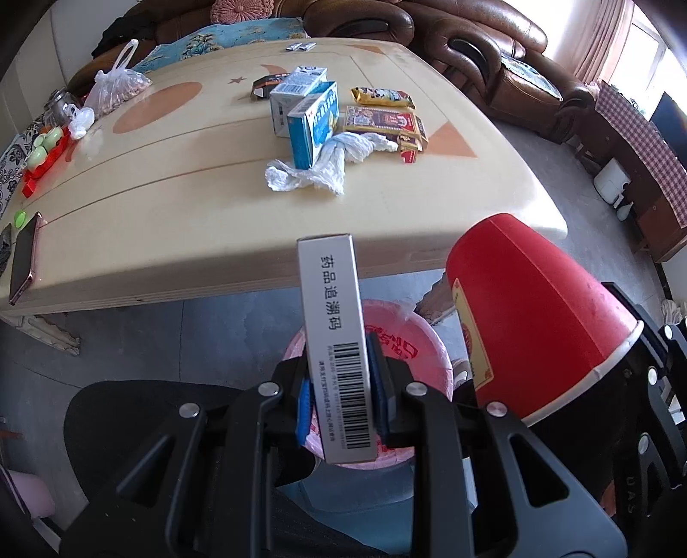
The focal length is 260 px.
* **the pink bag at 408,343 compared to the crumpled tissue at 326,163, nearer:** the crumpled tissue
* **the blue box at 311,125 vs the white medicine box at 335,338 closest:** the white medicine box
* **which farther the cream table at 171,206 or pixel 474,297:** the cream table at 171,206
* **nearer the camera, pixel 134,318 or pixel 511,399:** pixel 511,399
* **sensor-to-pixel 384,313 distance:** 416 mm
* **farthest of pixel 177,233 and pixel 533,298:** pixel 177,233
